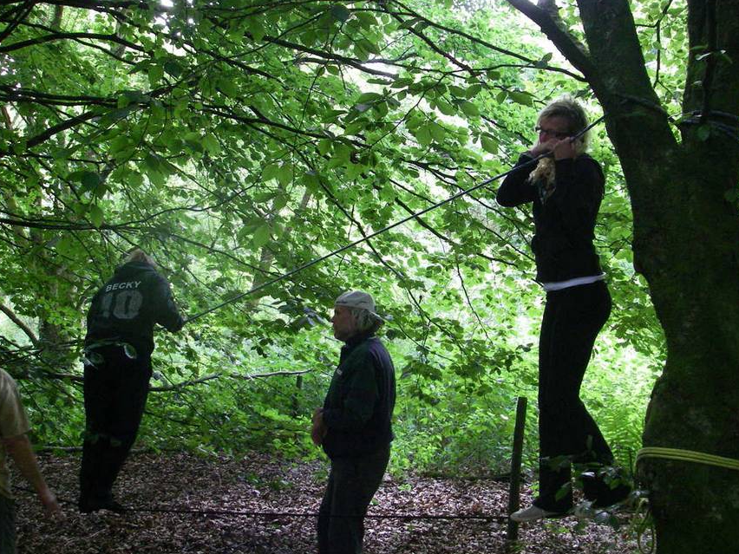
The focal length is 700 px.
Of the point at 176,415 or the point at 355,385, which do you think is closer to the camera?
the point at 355,385

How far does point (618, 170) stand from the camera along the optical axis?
5317 millimetres

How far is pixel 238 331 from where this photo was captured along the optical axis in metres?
5.86

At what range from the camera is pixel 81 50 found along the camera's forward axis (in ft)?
33.7

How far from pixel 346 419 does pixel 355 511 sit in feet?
1.98

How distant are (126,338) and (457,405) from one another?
15.5 feet

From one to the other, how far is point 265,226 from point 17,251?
4.44 m

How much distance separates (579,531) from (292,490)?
619 centimetres

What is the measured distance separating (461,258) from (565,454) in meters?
2.88

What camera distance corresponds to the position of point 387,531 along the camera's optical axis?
6.60 metres

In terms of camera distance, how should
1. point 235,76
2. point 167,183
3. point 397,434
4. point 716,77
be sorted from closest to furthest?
point 716,77 < point 235,76 < point 167,183 < point 397,434

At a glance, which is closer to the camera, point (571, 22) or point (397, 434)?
point (571, 22)

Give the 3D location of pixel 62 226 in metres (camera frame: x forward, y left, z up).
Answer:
(5.56, 2.44, 0.40)

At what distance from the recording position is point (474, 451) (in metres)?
9.94

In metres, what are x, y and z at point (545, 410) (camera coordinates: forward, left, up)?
(2.74, -0.70, -0.53)

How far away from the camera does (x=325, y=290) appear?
203 inches

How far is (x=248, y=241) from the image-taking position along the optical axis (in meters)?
5.08

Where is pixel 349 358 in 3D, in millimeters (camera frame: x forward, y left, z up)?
(4130, 116, -486)

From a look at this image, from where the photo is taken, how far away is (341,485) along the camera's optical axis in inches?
160

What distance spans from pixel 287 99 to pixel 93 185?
2852 millimetres

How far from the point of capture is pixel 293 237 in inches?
229

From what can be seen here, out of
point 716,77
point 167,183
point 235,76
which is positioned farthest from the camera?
point 167,183

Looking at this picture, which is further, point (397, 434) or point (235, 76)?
point (397, 434)
